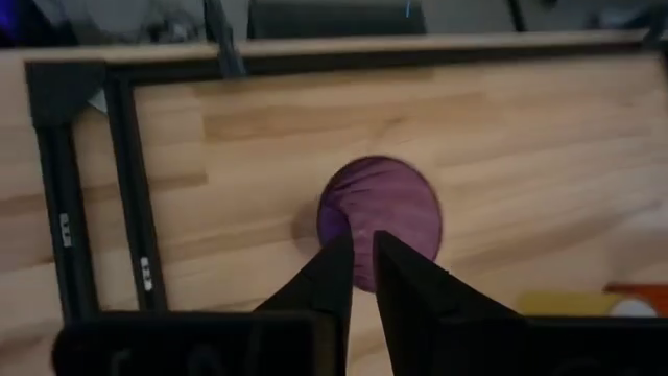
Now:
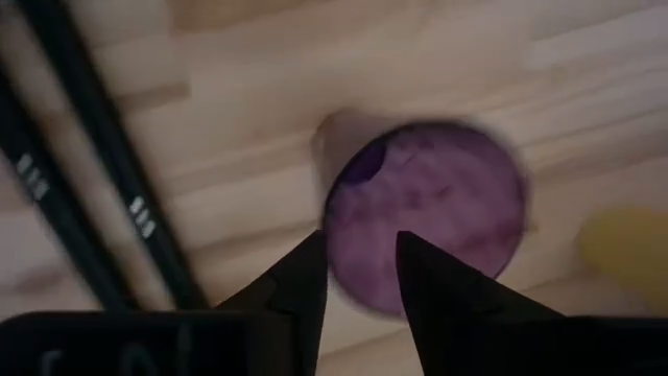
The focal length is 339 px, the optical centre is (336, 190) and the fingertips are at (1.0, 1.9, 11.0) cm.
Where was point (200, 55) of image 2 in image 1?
[221, 157]
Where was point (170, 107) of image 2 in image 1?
[190, 189]
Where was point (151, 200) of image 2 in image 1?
[156, 261]
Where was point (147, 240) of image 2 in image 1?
[147, 293]
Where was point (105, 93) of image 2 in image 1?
[146, 176]
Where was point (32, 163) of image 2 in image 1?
[68, 221]
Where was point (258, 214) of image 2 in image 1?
[242, 282]
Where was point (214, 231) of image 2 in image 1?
[203, 296]
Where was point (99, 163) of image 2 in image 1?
[125, 225]
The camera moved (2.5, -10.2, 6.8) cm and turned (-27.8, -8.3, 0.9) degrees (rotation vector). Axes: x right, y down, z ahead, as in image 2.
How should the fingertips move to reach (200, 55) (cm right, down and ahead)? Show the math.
Same point in image 1: (221, 157)
Lens distortion: small
With the camera's turn undone = (221, 157) rotated by (27.8, 8.3, -0.9) degrees = (257, -26)
Shift in y = -26 - 55 = -81 px
Pixels from centre = -26 - 190 = -216 px
Depth = (focal length * move down - pixels from centre * move ahead) / shift = (339 * (-10.2) - (-216) * 6.8) / (-81) = (-3457.8 - (-1468.8)) / (-81) = -1989 / (-81) = 24.6 cm
Right of the camera = (x - centre x) * depth / focal length = (200 - 336) * 24.6 / 339 = -9.9 cm
Down from the camera = (y - centre y) * depth / focal length = (55 - 190) * 24.6 / 339 = -9.8 cm
Offset = (right, down, depth) - fingertips = (-9.9, -9.8, 24.6) - (1.0, 1.9, 11.0) = (-10.9, -11.7, 13.6) cm
Is that point where the fingertips would close? no
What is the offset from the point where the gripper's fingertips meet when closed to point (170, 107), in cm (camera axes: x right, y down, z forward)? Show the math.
Same point in image 1: (190, 189)
Lens distortion: small
With the camera's turn undone = (190, 189) rotated by (27.8, 8.3, -0.9) degrees = (230, 17)
Shift in y = 17 - 107 = -90 px
Pixels from centre = 17 - 190 = -173 px
Depth = (focal length * move down - pixels from centre * move ahead) / shift = (339 * (-10.2) - (-173) * 6.8) / (-90) = (-3457.8 - (-1176.4)) / (-90) = -2281.4 / (-90) = 25.3 cm
Right of the camera: about -12.5 cm
Down from the camera: about -6.3 cm
Offset = (right, down, depth) - fingertips = (-12.5, -6.3, 25.3) - (1.0, 1.9, 11.0) = (-13.5, -8.2, 14.3) cm
Is that point where the fingertips would close? no
